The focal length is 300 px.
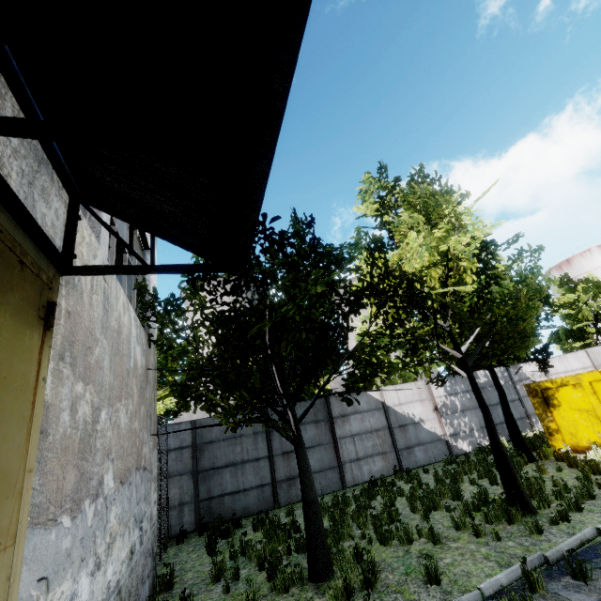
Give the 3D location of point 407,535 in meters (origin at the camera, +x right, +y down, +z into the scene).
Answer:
(2.33, 5.14, 6.57)

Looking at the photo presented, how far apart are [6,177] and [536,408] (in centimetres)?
1608

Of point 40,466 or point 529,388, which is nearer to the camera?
point 40,466

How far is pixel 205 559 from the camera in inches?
316

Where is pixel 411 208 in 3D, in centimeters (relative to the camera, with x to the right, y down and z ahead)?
(338, -281, 913)

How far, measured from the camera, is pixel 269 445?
485 inches

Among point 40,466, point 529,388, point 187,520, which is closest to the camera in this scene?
point 40,466

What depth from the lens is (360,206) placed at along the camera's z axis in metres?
10.3

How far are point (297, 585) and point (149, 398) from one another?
15.9 ft

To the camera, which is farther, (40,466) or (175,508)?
(175,508)

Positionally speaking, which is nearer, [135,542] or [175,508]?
[135,542]

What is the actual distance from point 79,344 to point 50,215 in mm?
1264

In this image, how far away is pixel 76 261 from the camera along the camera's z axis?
10.1 feet

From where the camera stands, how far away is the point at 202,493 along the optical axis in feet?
36.5

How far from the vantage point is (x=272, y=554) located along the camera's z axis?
23.8 feet

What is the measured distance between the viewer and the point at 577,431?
10844 mm

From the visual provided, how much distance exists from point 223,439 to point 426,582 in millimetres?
8706

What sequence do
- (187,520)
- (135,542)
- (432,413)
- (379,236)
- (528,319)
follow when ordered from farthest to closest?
(432,413) > (187,520) > (379,236) > (528,319) > (135,542)

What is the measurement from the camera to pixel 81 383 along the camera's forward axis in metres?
3.03

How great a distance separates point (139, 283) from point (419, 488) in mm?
11094

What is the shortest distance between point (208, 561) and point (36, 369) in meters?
8.52

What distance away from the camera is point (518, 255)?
898 cm

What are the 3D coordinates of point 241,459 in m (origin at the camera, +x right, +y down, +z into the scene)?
(-2.32, 6.30, 11.89)
